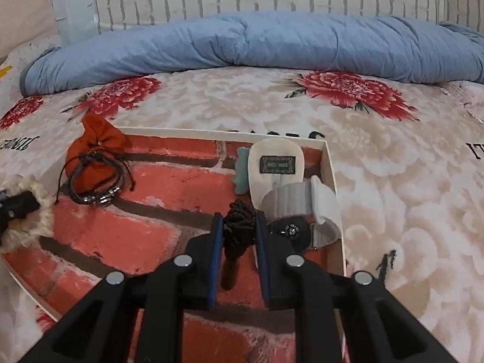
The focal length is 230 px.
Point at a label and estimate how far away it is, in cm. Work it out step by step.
Pixel: (277, 164)
Endpoints: (259, 165), (295, 165)
Apparent size = 295 − 259 = 36 px
True size ≈ 3.3 cm
Distance = focal length × true size ÷ apparent size = 230 × 3.3 ÷ 36 = 21.1 cm
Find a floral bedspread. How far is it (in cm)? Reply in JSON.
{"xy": [419, 211], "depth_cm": 17.6}
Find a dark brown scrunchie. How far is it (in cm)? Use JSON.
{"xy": [237, 222], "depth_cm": 11.6}
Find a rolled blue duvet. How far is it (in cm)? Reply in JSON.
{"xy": [273, 43], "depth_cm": 52.2}
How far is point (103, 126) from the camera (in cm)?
24.6
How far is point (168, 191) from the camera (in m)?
0.23
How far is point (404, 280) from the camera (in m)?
0.13
